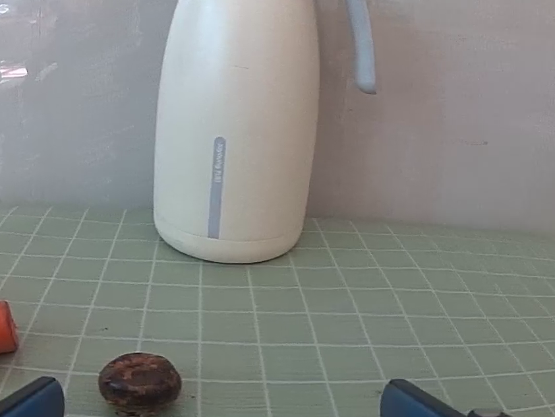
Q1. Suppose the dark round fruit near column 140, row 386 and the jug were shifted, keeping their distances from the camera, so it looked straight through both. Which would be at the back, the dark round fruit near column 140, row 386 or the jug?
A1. the jug

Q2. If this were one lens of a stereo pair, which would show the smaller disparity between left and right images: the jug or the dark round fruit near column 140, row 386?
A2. the jug

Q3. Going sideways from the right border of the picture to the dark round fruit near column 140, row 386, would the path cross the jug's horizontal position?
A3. yes

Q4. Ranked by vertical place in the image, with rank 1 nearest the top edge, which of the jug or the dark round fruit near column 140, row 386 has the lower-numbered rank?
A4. the jug

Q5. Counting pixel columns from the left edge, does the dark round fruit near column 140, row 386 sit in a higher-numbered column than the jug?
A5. no

